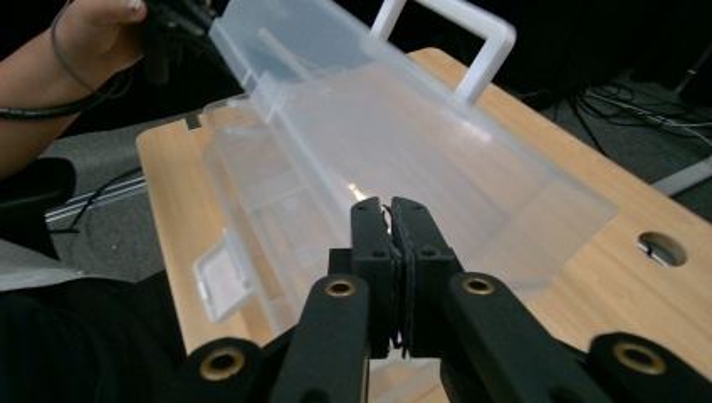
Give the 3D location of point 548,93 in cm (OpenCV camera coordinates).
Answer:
(86.3, -48.9, 161.5)

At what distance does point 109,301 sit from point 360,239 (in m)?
0.469

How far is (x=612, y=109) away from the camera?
1.700 metres

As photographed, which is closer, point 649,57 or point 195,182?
point 195,182

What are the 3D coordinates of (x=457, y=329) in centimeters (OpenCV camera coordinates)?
(1.9, 2.3, 6.6)

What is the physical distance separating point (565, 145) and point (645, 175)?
1187mm

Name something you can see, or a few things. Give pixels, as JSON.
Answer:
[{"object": "lid", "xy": [403, 126]}]

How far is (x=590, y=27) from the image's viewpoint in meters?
1.435

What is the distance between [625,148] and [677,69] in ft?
2.038

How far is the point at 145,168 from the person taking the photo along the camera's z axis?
52.5 cm

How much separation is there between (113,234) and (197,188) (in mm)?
983

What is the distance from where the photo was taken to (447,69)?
70.3cm

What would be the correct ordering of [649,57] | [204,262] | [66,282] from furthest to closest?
[649,57] → [66,282] → [204,262]

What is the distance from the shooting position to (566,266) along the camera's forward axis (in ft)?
1.345

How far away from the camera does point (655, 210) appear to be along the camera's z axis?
1.517 feet

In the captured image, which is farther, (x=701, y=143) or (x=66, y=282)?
(x=701, y=143)

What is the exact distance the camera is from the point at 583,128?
161.4 cm

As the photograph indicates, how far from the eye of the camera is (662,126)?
160.9 cm
